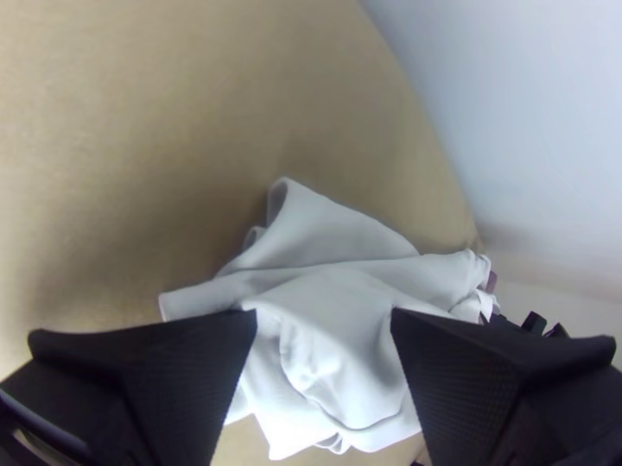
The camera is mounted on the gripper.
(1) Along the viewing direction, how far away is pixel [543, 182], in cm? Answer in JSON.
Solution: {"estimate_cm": 44.5}
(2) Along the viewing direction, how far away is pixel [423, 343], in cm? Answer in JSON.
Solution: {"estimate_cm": 7.9}
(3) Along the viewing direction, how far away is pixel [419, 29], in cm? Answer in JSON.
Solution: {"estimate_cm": 27.5}
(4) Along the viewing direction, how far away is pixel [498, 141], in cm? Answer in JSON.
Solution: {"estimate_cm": 41.3}
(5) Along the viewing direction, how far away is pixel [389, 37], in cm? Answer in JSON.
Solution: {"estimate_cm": 30.7}
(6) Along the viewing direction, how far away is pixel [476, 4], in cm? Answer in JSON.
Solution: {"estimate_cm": 20.4}
